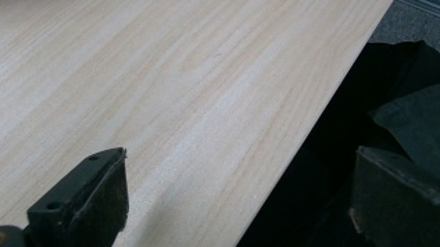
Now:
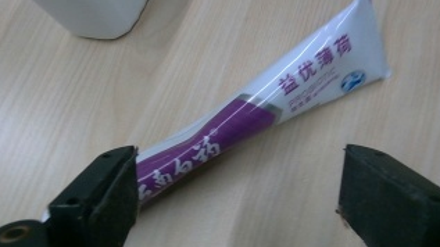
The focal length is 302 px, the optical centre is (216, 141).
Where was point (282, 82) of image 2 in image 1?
out of view
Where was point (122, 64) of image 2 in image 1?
out of view
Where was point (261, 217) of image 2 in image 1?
[53, 27]
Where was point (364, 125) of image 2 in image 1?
out of view
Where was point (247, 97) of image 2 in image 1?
out of view
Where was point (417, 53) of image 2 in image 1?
out of view
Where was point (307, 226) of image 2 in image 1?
[85, 42]
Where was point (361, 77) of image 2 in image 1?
out of view
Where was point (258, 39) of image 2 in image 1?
out of view
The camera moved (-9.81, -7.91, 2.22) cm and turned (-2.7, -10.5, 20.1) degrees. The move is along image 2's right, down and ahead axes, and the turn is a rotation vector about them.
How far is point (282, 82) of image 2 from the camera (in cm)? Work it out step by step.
Match in image 1: out of view, so can't triangulate
Depth by eye: about 13.6 cm
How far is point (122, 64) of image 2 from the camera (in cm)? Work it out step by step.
Match in image 1: out of view, so can't triangulate
Depth by eye: about 21.6 cm
